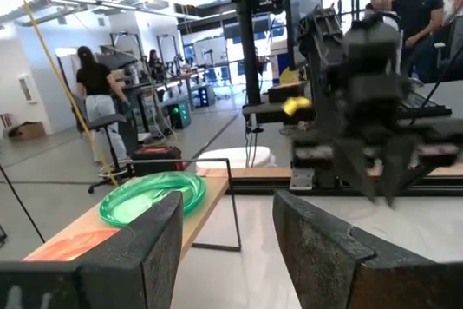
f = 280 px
Relative to the gripper, the green plate at (135,195) is on the left.
From the look of it, the orange plate at (68,248) is 32.6 centimetres from the camera.
The planar move that aligns the end effector with the orange plate at (68,248) is 16.8 centimetres to the left and 15.4 centimetres down.
